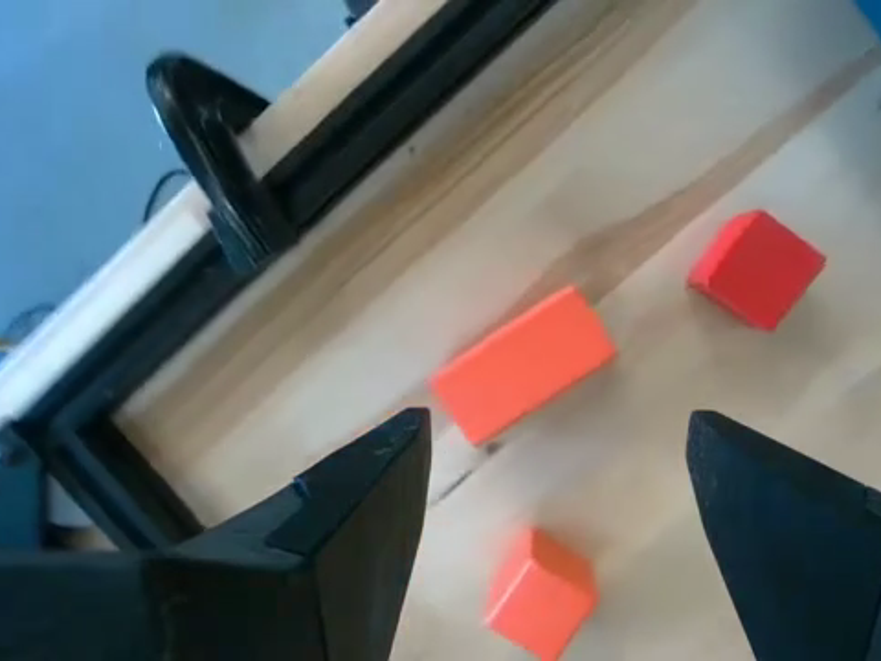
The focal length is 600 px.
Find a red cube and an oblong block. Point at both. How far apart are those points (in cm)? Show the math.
Red cube: pixel (757, 268), depth ≈ 19.5 cm
Oblong block: pixel (520, 362), depth ≈ 20.1 cm
Difference across the image ≈ 8.4 cm
Depth difference = 20.1 − 19.5 = 0.6 cm
Distance = √(difference across the image² + depth difference²) = √(8.4² + 0.6²) = 8.4 cm
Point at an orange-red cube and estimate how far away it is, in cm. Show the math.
Position in the image: (540, 586)
Edges: (498, 568), (582, 620)
Size in the image = √((582 − 498)² + (620 − 568)²) = 99 px
Physical size ≈ 3.8 cm
Depth = focal length × physical size / size in the image = 600 × 3.8 / 99 = 23.0 cm
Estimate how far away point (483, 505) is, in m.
0.238
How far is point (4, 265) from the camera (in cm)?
113.5
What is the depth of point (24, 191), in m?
1.116
